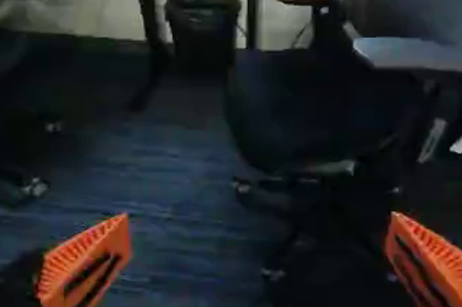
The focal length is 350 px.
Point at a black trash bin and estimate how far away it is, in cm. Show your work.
Location: (203, 20)
Opposite edges: (173, 33), (235, 35)
Size in the image = √((235 - 173)² + (35 - 33)²) = 62 px
True size ≈ 32.5 cm
Depth = focal length × true size / size in the image = 350 × 32.5 / 62 = 183.5 cm
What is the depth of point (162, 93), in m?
1.824
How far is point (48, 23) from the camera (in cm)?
210.7
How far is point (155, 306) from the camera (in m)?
0.992
